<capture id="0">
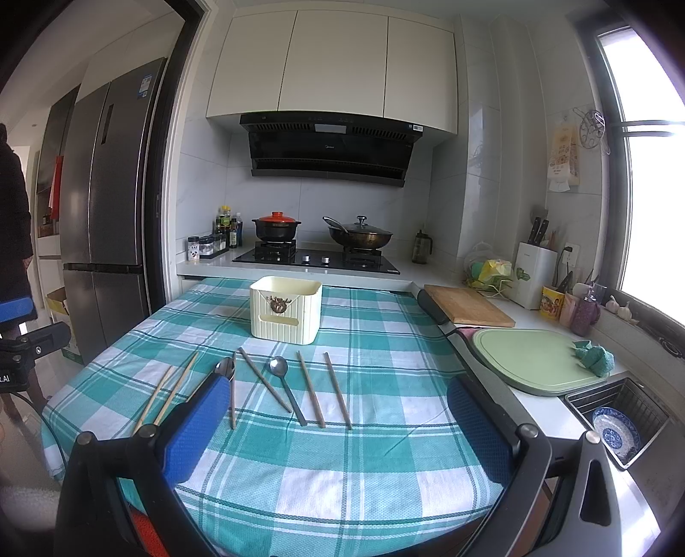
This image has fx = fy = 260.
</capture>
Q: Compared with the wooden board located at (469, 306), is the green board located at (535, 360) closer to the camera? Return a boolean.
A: True
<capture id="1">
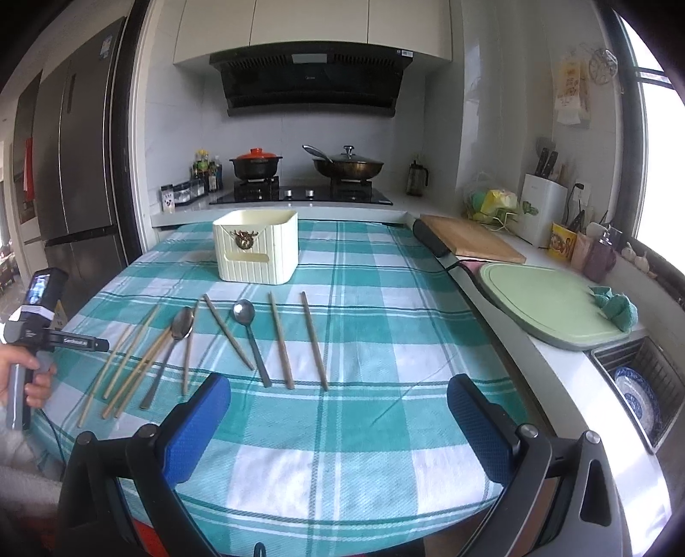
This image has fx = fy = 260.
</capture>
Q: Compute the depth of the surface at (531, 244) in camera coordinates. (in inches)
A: 28.7
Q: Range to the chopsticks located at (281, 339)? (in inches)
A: 14.8
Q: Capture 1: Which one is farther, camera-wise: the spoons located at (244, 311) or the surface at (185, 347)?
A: spoons located at (244, 311)
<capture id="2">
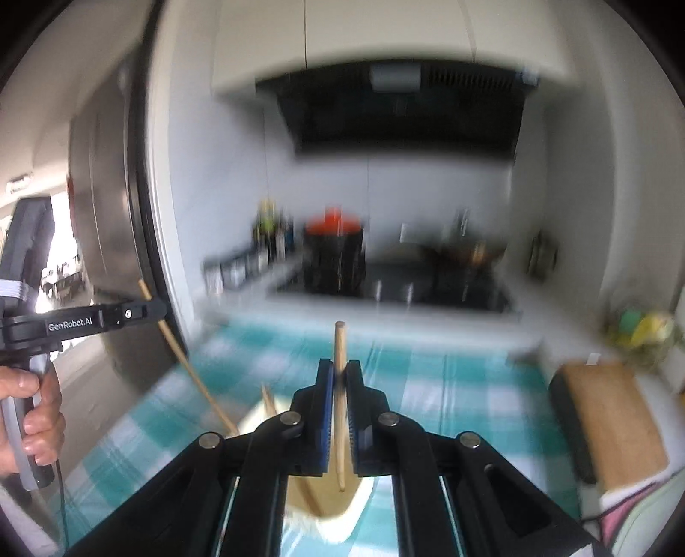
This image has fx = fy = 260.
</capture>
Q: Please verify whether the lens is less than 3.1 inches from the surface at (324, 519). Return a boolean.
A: False
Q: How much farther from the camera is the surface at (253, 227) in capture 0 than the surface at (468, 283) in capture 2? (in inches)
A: 31.2
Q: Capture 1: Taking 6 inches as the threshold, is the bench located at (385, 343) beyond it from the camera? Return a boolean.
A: True
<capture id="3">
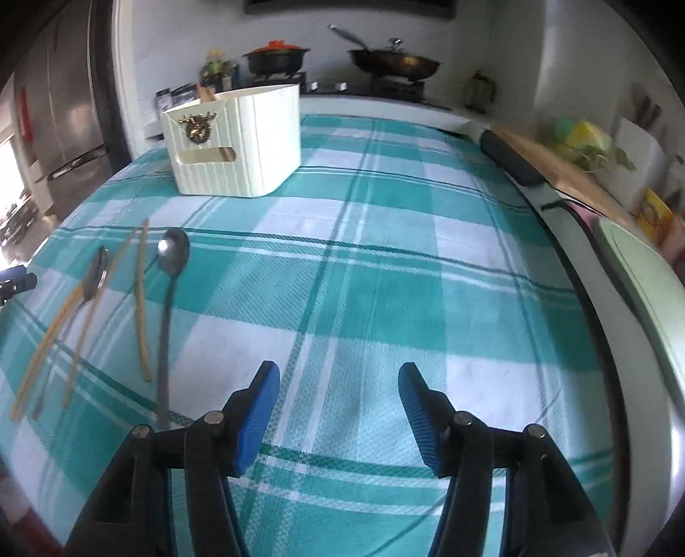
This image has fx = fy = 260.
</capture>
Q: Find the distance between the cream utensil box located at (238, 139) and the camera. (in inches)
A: 8.9
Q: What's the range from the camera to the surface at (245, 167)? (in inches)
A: 10.0
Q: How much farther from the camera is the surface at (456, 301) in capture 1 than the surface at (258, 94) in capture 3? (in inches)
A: 11.6
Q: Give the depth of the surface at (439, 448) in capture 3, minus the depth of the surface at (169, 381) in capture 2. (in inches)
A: -17.4
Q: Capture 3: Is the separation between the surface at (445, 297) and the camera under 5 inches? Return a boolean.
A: False
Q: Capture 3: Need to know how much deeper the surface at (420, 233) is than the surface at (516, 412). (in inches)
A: 4.5
